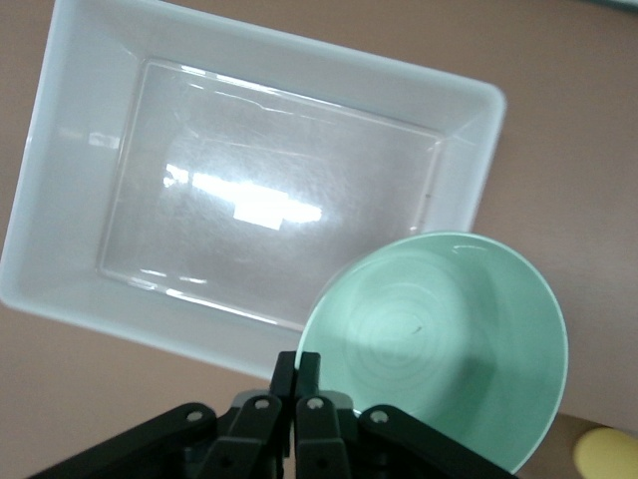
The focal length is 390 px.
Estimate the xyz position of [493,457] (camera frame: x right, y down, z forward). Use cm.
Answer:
(7.4, 9.2, 16.5)

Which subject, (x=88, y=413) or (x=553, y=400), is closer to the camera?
(x=553, y=400)

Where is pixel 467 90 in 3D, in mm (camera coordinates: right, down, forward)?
(101, -107, 267)

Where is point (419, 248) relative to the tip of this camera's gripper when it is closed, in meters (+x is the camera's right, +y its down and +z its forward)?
(0.055, -0.060, 0.015)

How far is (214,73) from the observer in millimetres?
369

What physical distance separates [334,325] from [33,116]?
10.17 inches

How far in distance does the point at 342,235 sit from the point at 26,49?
0.36m

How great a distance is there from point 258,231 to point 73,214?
0.528 feet

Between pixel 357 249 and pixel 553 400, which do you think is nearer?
pixel 553 400

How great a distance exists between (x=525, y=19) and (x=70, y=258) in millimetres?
471

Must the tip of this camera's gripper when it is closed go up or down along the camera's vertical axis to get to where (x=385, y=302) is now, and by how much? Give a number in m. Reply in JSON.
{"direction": "up", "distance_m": 0.032}

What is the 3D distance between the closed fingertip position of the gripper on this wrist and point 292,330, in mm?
220

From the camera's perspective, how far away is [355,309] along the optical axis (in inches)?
7.68

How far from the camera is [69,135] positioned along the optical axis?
303mm

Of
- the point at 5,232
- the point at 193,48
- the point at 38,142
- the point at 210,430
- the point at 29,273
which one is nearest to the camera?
the point at 210,430

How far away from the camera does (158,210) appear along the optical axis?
379mm

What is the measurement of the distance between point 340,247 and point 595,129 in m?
0.27

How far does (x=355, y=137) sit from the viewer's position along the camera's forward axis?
368 millimetres

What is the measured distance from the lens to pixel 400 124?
36.6 cm

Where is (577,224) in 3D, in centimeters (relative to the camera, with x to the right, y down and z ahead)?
(24.4, -1.9, 36.6)

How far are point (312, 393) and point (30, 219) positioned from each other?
278 millimetres

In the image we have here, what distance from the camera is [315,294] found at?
37.9 cm

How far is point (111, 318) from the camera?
296mm

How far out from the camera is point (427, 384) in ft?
0.66

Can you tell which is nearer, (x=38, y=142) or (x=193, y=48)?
(x=38, y=142)

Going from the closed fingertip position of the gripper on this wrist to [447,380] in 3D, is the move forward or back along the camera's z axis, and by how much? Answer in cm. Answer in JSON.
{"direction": "forward", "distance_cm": 3.6}

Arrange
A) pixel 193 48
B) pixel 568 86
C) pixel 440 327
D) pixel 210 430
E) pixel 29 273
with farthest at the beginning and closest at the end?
pixel 568 86 → pixel 193 48 → pixel 29 273 → pixel 440 327 → pixel 210 430
